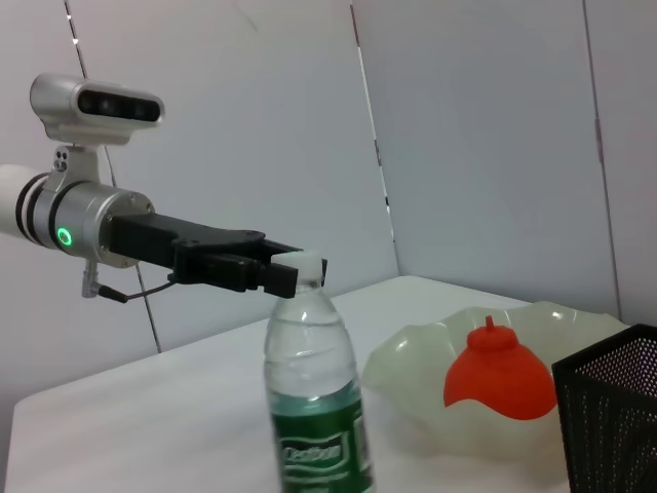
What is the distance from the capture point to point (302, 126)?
3.050 ft

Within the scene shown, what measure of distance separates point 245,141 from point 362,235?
0.799ft

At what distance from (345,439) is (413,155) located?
1.878 ft

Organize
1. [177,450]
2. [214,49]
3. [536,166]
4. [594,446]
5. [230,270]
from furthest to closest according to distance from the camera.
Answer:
[214,49] → [536,166] → [177,450] → [230,270] → [594,446]

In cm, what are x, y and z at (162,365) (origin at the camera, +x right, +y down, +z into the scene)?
(-22.5, 15.3, 81.3)

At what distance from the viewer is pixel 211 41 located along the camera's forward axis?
0.855 metres

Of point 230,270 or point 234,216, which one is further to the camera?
point 234,216

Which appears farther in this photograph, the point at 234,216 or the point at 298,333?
the point at 234,216

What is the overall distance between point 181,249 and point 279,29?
586mm

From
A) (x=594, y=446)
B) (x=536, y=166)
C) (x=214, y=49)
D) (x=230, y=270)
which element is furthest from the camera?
(x=214, y=49)

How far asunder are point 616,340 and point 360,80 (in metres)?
0.696

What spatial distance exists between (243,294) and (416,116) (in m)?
0.361

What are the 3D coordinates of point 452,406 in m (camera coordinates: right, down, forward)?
(0.082, 0.111, 0.439)

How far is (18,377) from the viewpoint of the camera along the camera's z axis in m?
0.801

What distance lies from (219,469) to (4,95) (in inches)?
20.88

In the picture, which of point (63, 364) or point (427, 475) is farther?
point (63, 364)

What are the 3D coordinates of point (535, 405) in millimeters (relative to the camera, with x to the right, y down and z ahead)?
(147, 116, 460)

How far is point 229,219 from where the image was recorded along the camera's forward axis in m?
0.897

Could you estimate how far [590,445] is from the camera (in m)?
0.325

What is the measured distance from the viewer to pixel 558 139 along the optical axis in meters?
0.692

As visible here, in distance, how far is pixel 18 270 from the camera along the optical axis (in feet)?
2.582

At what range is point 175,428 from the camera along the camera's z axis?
2.010 ft

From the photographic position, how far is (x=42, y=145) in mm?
778
